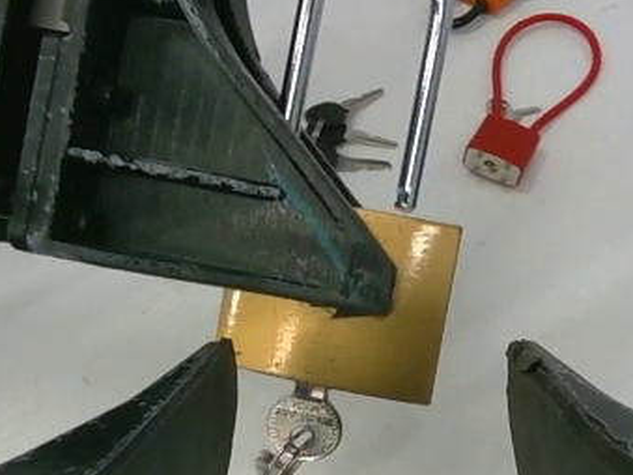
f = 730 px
Does the spot at (x=413, y=36) lie farther from the camera than the brass padlock seen at (x=404, y=350)? (Y/N) Y
the depth at the silver key seen at (x=301, y=427) (cm)? No need to be exact. Write numbers in words. Nineteen centimetres
Tell me the distance between the camera and the spot at (x=460, y=66). [cm] No need to be exact. Write numbers in words. Forty-five centimetres
